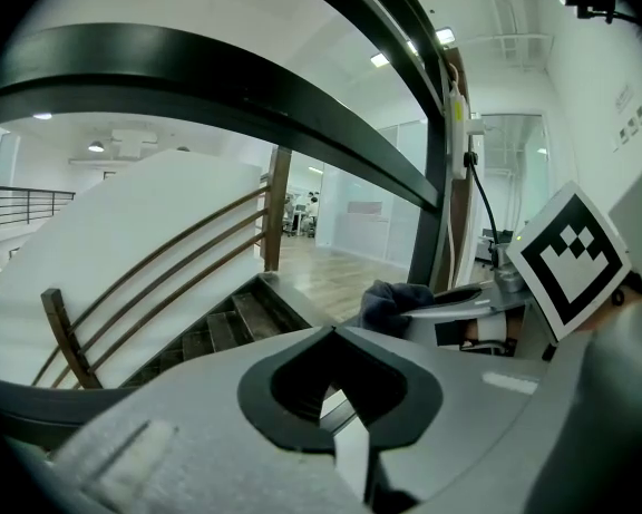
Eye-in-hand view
[request] Is the spot at pixel (201, 167) nearer than 40 centimetres to the camera or not?
[reply] No.
[request] Is the spot at pixel (379, 200) nearer than 100 centimetres to the camera or not?
[reply] No.
[request] Is the spot at pixel (327, 210) nearer than 100 centimetres to the camera or not?
[reply] No.
